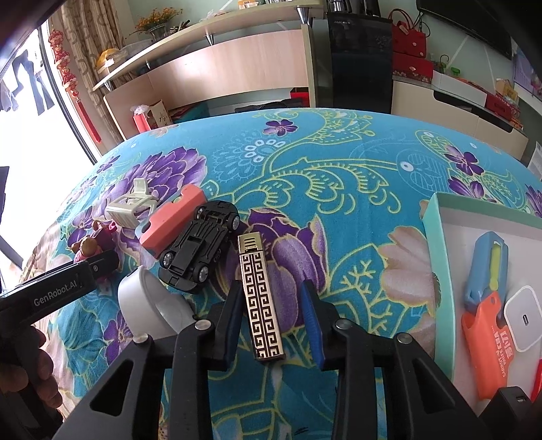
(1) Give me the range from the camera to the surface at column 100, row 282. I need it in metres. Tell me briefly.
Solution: Depth: 0.148 m.
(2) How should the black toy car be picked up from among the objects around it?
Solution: Grip it gently by its sides and lift it straight up so that the neighbouring objects are not disturbed.
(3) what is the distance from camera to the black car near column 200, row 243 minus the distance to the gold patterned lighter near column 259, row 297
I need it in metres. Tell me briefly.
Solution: Around 0.020 m, I think.
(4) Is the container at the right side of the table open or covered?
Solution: The container is open at the top, with its contents visible.
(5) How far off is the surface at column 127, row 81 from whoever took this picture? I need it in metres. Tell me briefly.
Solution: Somewhere near 0.941 m.
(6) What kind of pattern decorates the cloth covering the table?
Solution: A floral pattern with swirling vines
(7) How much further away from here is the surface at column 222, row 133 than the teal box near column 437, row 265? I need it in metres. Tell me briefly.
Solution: 0.165 m.
